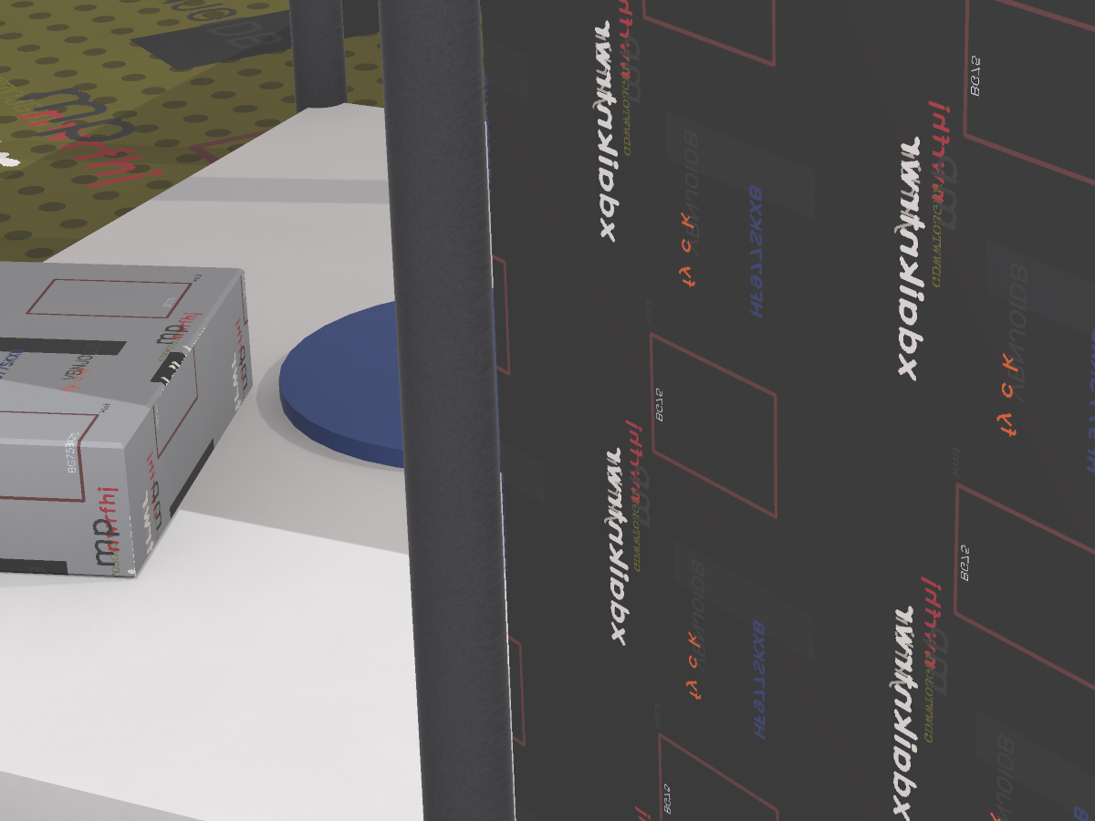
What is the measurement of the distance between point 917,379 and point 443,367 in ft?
0.430

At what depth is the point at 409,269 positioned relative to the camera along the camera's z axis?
0.447 metres

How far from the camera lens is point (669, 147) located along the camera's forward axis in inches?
14.05

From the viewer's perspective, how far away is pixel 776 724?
369mm

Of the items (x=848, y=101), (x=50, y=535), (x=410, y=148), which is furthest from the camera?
(x=50, y=535)

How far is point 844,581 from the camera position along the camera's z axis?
351 mm

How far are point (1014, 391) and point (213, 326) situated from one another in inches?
13.37

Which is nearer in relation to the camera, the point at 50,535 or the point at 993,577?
the point at 993,577

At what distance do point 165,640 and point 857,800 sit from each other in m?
0.234

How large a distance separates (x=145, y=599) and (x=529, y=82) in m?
0.231

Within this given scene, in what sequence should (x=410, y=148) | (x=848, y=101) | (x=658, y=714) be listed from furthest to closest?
(x=410, y=148) → (x=658, y=714) → (x=848, y=101)

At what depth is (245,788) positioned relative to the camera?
0.522 meters

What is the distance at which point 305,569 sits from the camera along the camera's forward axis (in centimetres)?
59.4

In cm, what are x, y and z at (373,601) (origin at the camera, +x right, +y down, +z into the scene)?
(-3.1, 3.4, 58.1)

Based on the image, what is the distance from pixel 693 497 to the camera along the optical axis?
371 millimetres

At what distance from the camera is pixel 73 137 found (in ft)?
2.883

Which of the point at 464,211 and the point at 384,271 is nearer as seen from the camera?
the point at 464,211

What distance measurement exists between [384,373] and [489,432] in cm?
21.1

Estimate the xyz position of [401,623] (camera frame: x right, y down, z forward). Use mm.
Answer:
(-26, 38, 573)

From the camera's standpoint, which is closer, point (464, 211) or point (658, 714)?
point (658, 714)

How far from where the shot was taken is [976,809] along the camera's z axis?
0.342 metres

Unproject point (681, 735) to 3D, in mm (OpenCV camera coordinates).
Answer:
(16, 39, 387)

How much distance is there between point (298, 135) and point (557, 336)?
44.4 cm
